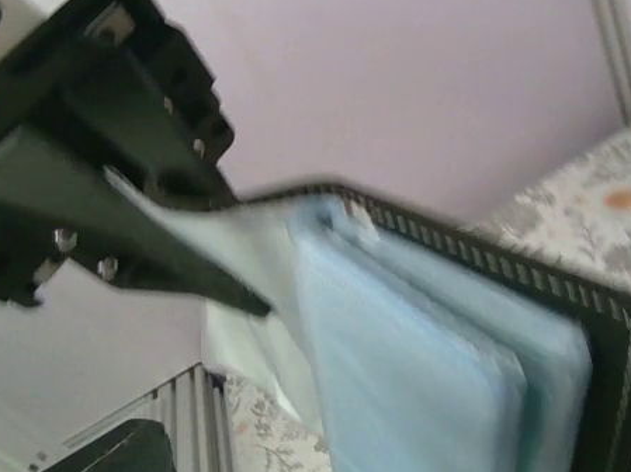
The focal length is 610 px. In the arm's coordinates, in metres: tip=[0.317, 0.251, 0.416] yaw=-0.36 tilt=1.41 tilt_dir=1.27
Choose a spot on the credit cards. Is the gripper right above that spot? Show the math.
Credit cards: pixel (437, 412)
Going straight down, the gripper lands: below the picture
Error right in the picture ≈ 0.001 m
Error up in the picture ≈ 0.014 m
Picture right, in the arm's axes = (cos(yaw), sin(yaw)) = (cos(-0.36), sin(-0.36)) = (0.936, -0.352)
Picture up, in the arm's axes = (-sin(yaw), cos(yaw)) = (0.352, 0.936)
Move = error right * picture right + error up * picture up = 0.001 * (0.936, -0.352) + 0.014 * (0.352, 0.936) = (0.006, 0.013) m
Goal = tip + move = (0.317, 0.251) + (0.006, 0.013) = (0.323, 0.264) m
Length of the move = sqrt(0.006^2 + 0.013^2) = 0.014 m
Lined up (within 0.02 m)? 0.014 < 0.02, so yes
